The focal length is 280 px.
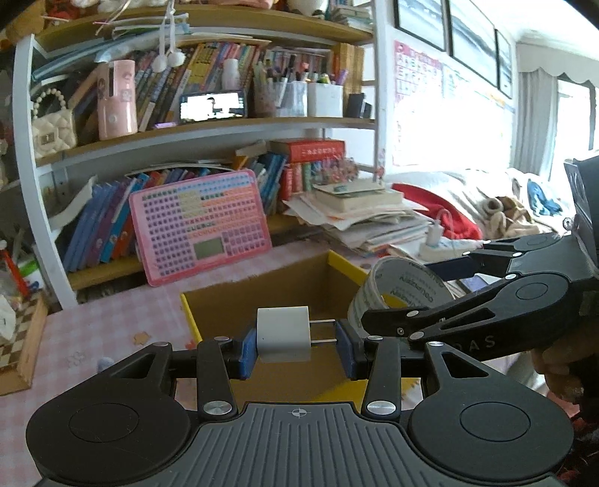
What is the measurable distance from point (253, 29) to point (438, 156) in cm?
133.0

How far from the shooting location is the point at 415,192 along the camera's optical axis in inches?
42.34

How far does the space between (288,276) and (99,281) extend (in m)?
0.458

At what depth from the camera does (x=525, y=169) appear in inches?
97.53

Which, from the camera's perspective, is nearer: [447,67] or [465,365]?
[465,365]

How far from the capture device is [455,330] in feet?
0.342

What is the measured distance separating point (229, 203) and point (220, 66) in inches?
13.74

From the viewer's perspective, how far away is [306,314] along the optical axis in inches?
5.62

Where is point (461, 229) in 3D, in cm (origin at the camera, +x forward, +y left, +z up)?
(106.3, -69.5, 13.0)

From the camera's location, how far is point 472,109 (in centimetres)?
156.6

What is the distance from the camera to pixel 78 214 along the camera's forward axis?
0.493 metres

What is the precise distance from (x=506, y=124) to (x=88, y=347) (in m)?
3.399

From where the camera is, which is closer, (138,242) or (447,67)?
(138,242)

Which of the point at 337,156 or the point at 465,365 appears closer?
the point at 465,365

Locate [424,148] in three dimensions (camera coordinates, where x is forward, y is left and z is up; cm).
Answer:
(138.3, -70.2, 62.7)

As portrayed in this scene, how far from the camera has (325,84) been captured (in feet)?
2.031

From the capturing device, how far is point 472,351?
3.92 inches

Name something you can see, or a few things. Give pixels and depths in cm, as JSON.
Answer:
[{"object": "tape", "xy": [396, 284], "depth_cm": 23.8}, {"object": "white plug charger", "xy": [282, 333], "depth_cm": 13.6}]
